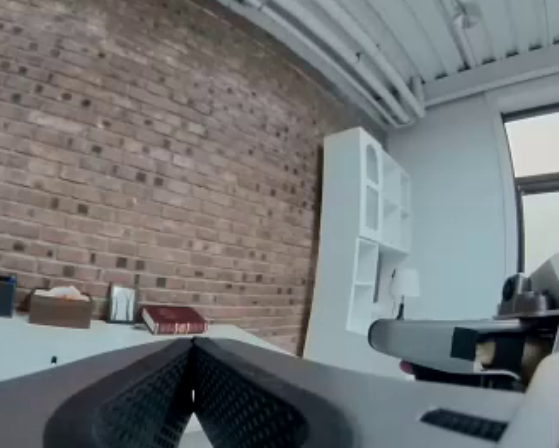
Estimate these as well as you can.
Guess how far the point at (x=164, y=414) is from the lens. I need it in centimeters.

7.6

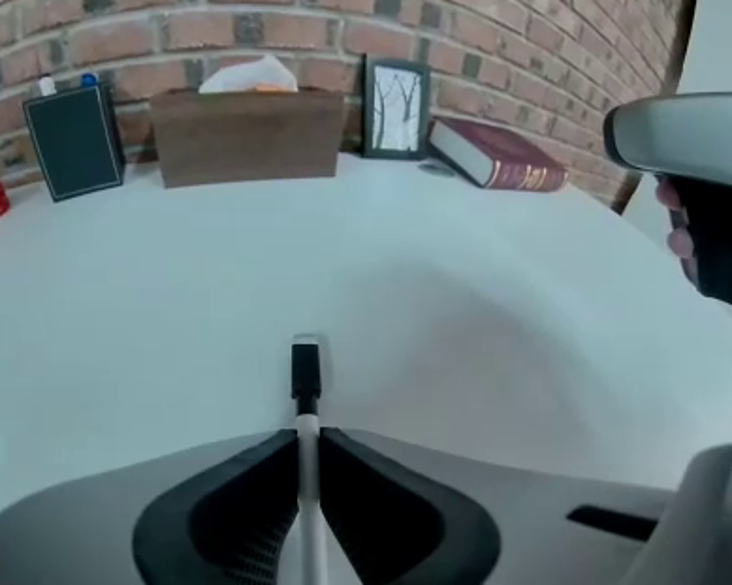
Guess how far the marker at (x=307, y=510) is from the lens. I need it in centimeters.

9.7

